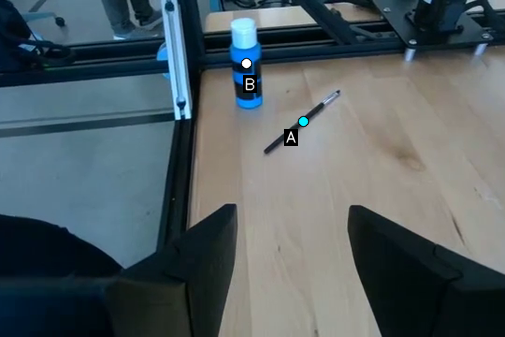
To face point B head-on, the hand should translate 3.4 cm left and 4.3 cm up.
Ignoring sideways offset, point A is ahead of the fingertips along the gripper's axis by 25.5 cm.
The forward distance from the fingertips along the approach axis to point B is 25.3 cm.
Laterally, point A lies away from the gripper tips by 3.0 cm right.
